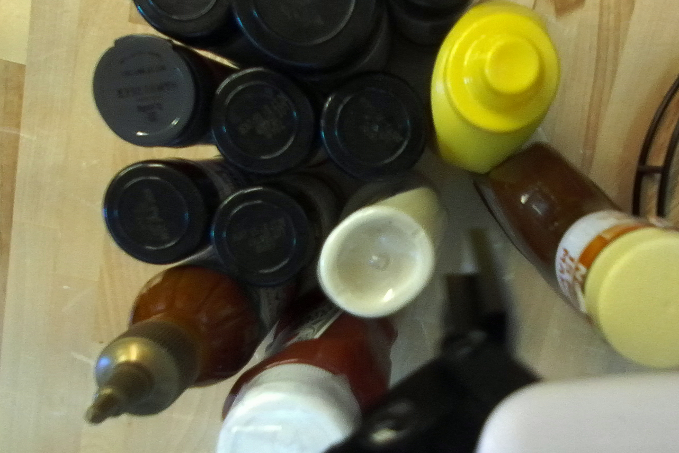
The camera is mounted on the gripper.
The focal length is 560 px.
The brown condiment bottle at pixel (184, 348) width?

About 6.9 cm

Which of the yellow squeeze bottle at pixel (498, 64) or the brown condiment bottle at pixel (184, 348) is the shorter distance from the camera?

The yellow squeeze bottle

